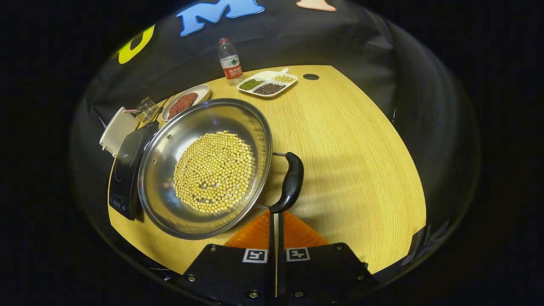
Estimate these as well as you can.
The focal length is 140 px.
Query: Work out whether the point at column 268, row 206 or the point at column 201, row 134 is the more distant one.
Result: the point at column 201, row 134
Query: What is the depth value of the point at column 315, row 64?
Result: 437 millimetres
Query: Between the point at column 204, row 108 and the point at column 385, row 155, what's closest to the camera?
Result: the point at column 385, row 155
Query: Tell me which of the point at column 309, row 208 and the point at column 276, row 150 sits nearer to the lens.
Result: the point at column 309, row 208
